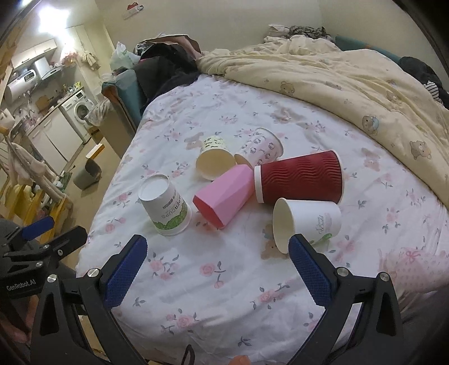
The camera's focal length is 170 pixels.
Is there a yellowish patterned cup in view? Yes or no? yes
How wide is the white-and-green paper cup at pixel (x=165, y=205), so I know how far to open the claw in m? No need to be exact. approx. 0.06 m
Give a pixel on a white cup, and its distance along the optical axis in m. (x=307, y=222), 0.17 m
